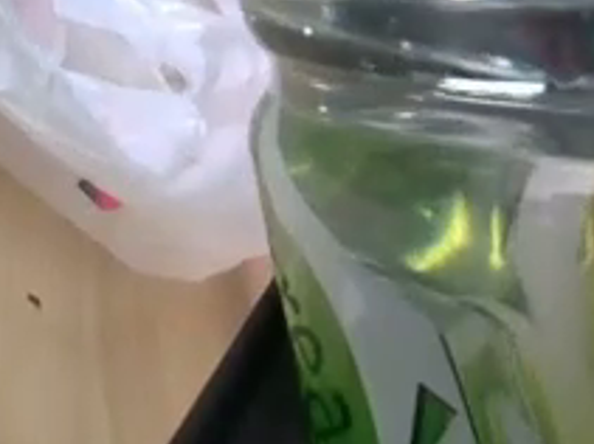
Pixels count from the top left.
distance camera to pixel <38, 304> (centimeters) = 30.5
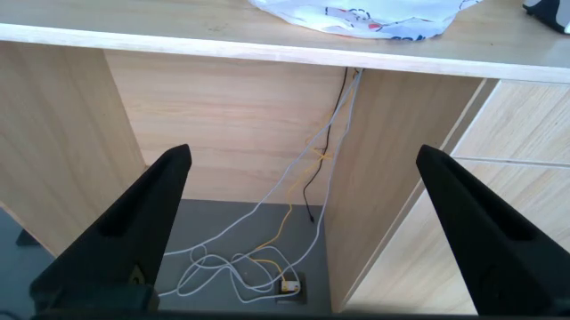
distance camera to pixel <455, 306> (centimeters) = 86.2
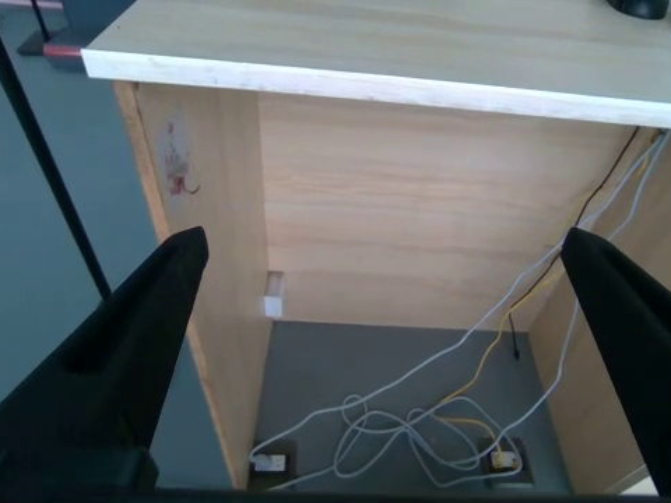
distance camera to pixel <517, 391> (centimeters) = 120.0
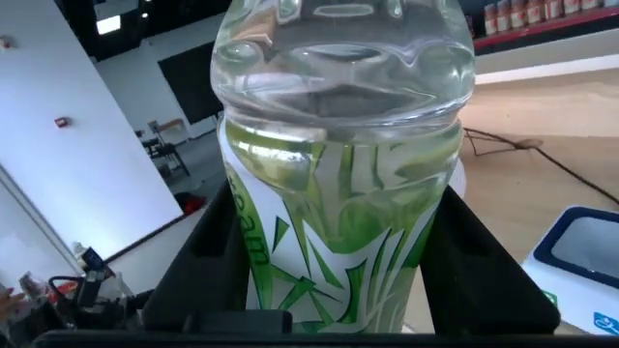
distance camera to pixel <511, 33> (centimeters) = 169.9
